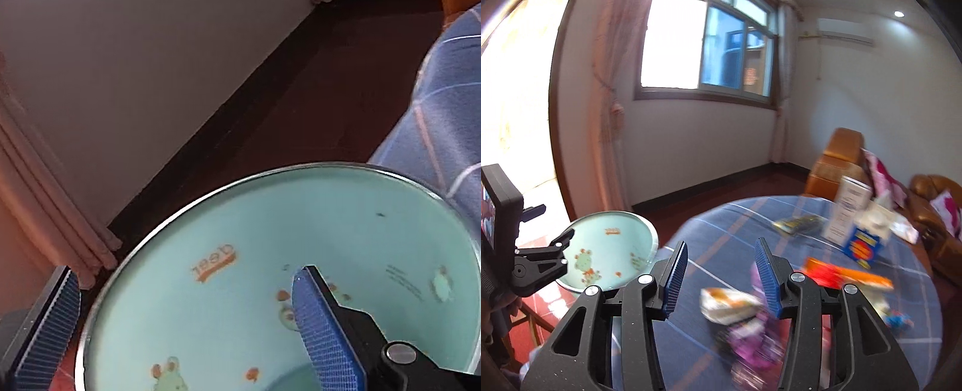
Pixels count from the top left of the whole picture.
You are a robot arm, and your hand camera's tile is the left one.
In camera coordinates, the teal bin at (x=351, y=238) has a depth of 28.9 centimeters.
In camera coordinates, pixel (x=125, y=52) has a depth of 120.8 centimeters.
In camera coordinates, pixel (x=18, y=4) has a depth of 87.8 centimeters.
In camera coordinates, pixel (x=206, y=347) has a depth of 29.8 centimeters.
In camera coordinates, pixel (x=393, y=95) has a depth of 150.7 centimeters.
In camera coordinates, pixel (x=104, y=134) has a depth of 117.4 centimeters.
